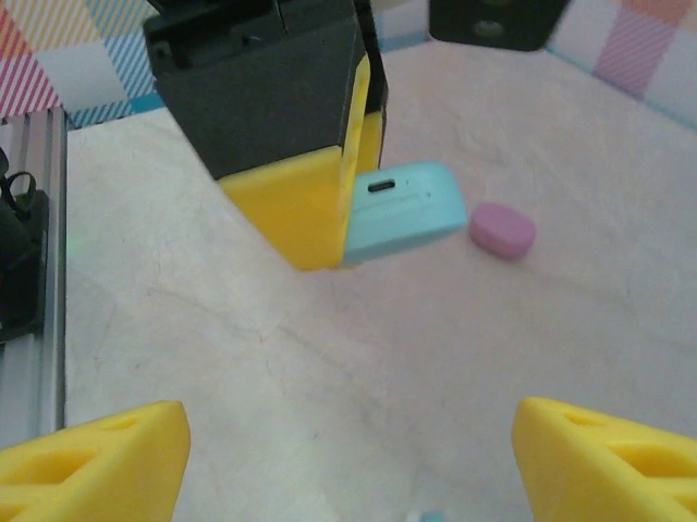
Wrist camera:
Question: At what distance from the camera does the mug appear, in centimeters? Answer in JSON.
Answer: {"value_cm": null}

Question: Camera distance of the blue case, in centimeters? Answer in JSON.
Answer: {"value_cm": 13.1}

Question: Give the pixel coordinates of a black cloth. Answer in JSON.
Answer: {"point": null}

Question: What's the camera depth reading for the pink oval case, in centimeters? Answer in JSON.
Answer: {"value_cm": 37.8}

